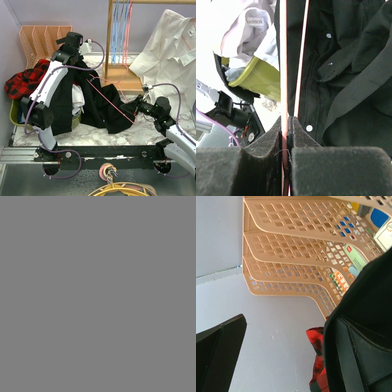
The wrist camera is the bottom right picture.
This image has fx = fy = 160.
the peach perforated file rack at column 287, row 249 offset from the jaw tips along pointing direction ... 242 mm
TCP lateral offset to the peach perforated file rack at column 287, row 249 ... Left by 13 mm
